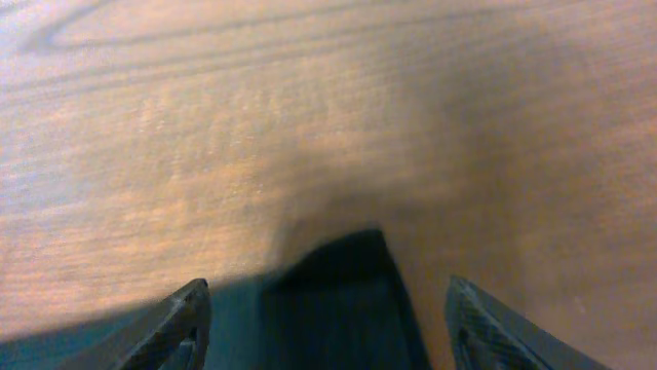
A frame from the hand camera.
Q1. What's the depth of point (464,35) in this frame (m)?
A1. 0.16m

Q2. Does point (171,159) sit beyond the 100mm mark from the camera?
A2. Yes

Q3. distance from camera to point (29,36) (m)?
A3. 0.22m

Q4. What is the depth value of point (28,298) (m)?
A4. 0.15m

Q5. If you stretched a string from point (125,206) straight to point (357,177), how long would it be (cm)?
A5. 11cm

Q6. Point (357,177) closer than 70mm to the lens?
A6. No

